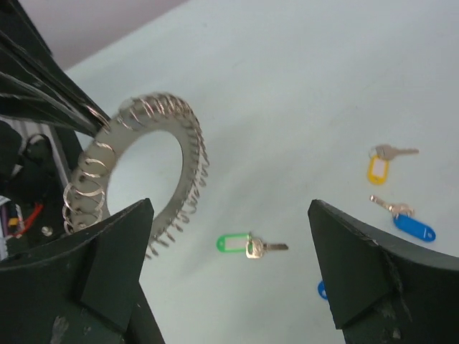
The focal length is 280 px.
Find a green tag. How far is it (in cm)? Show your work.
Location: (232, 243)
Endpoints: (216, 243), (246, 243)
Span in pixels = 246 - 216 = 30 px
Physical span ≈ 3.9 cm
Distance = focal length × physical span / span in pixels = 280 × 3.9 / 30 = 36.4 cm
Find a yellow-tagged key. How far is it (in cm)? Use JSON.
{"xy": [378, 168], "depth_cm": 36.9}
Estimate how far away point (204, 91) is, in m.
0.491
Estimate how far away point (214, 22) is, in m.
0.568
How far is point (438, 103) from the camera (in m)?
0.402
